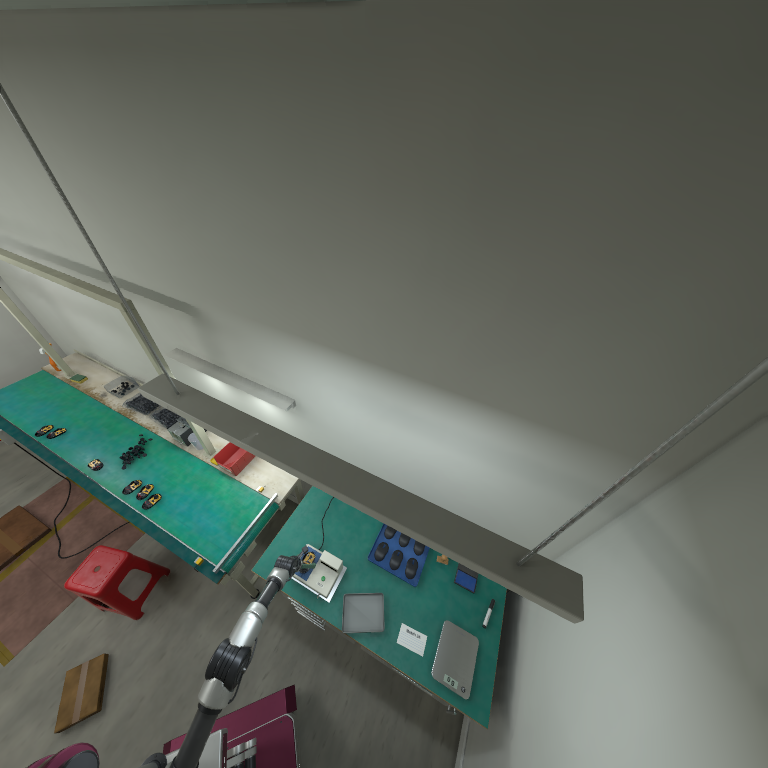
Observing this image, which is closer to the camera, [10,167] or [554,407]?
[554,407]

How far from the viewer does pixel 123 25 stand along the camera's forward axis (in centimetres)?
77.6

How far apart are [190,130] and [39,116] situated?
0.826 meters

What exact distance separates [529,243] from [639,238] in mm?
201

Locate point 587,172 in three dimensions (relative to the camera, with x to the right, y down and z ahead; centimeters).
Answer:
(39.4, -40.9, 56.0)

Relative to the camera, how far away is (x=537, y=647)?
4.057ft

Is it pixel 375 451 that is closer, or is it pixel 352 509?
pixel 375 451

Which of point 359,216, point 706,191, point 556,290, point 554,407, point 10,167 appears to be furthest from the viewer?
point 10,167

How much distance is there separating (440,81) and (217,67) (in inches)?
23.47

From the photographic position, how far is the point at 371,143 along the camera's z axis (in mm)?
688

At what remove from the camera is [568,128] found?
53.7 centimetres

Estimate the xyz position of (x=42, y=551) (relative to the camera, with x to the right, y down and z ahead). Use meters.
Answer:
(-2.528, 1.240, 2.143)

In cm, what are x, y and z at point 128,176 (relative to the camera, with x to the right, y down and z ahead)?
(-97.0, -78.8, 109.9)

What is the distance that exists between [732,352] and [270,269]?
4.266 feet

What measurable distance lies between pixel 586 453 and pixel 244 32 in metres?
1.453

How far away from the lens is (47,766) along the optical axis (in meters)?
0.460

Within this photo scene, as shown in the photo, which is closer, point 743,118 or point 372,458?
point 743,118

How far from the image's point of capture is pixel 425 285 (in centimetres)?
84.1

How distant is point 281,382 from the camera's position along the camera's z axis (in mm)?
1495

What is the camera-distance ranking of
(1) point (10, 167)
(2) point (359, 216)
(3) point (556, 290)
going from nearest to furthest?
(3) point (556, 290) → (2) point (359, 216) → (1) point (10, 167)

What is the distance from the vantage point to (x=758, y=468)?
64.2 cm

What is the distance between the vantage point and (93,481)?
1802 mm

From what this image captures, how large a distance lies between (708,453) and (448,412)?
708 millimetres
